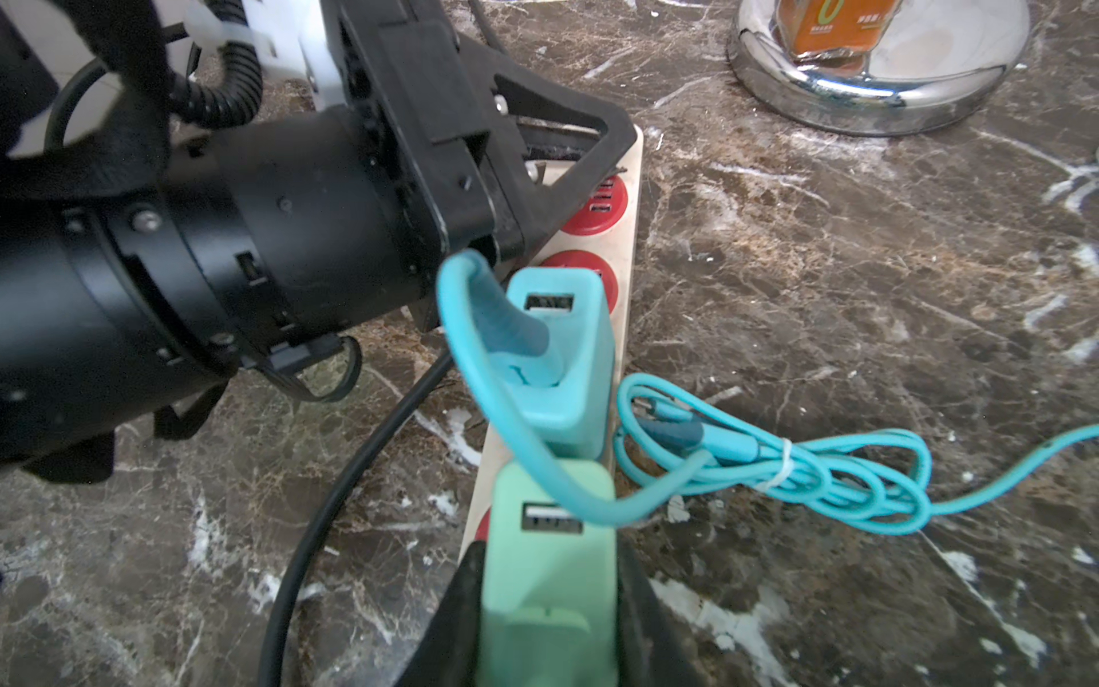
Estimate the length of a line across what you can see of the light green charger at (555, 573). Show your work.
Physical size ≈ 2.5 cm
Endpoints: (483, 573), (616, 573)
Size in the image = 616 − 483 = 133 px
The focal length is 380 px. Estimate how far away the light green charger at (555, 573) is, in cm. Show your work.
Distance = focal length × physical size / size in the image = 380 × 2.5 / 133 = 7.1 cm
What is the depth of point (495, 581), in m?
0.07
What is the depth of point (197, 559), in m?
0.16
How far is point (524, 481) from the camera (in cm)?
7.8
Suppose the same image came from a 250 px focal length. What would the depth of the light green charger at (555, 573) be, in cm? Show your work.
Distance = focal length × physical size / size in the image = 250 × 2.5 / 133 = 4.7 cm
